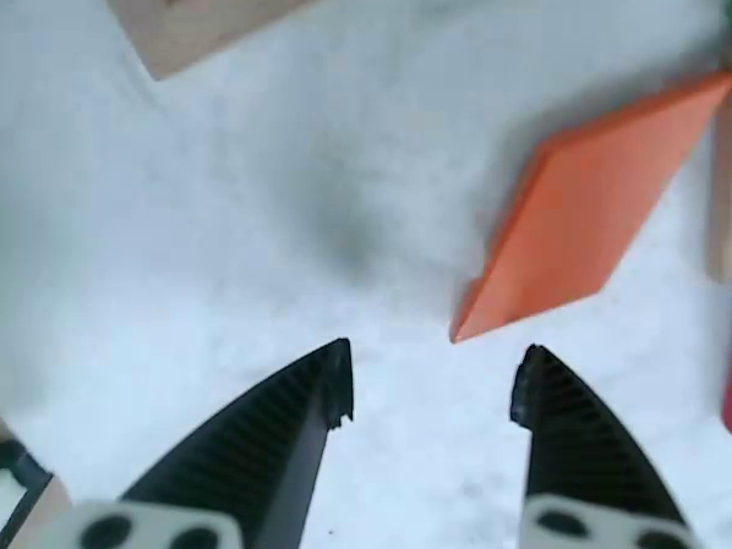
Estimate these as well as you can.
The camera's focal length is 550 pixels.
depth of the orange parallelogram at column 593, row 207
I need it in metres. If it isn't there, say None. 0.117
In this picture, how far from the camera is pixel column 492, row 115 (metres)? 0.113
